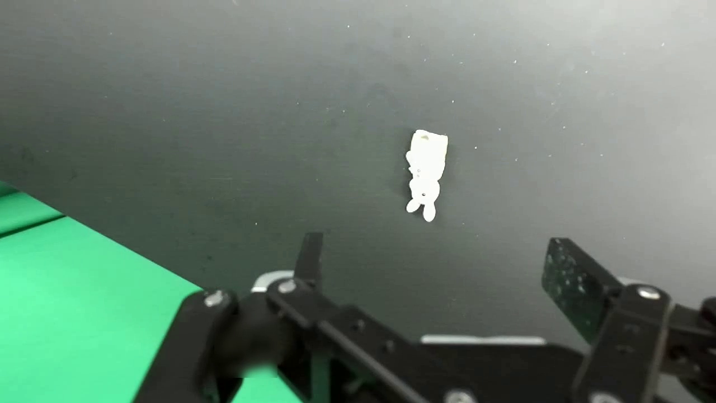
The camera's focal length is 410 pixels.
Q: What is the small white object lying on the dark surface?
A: It looks like a small white rabbit figurine.
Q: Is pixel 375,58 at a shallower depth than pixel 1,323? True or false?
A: True
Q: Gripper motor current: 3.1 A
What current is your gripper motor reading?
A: The gripper motor current reads 3.1 A.
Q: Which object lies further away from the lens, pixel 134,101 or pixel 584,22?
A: Pixel 134,101
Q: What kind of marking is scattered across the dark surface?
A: Tiny white specks are scattered across it.
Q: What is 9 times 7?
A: 63
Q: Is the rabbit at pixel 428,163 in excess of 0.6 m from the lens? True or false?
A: False
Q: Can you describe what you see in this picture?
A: A small white rabbit-shaped figure lies on a dark, speckled surface, with the black parts of your gripper along the bottom and a bright green area in the lower left corner.
